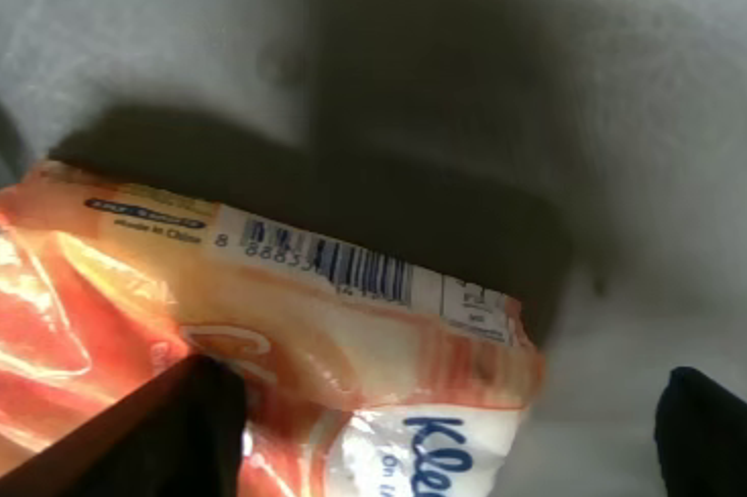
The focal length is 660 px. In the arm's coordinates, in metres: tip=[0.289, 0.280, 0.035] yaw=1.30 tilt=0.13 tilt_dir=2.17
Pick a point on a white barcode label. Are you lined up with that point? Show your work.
White barcode label: at (314, 259)
Spot straight below the gripper: (434, 394)
Gap right in the picture ~ -0.016 m
Gap up in the picture ~ 0.020 m
Picture right, in the arm's axes = (cos(yaw), sin(yaw)) = (cos(1.30), sin(1.30)) = (0.267, 0.964)
Picture up, in the arm's axes = (-sin(yaw), cos(yaw)) = (-0.964, 0.267)
Move = gap right * picture right + gap up * picture up = -0.016 * (0.267, 0.964) + 0.020 * (-0.964, 0.267) = (-0.024, -0.010) m
Target = tip + move = (0.289, 0.280) + (-0.024, -0.010) = (0.265, 0.270) m
Distance to move = sqrt((-0.024)**2 + (-0.010)**2) = 0.026 m
Lined up (within 0.02 m)? 0.026 >= 0.02, so no
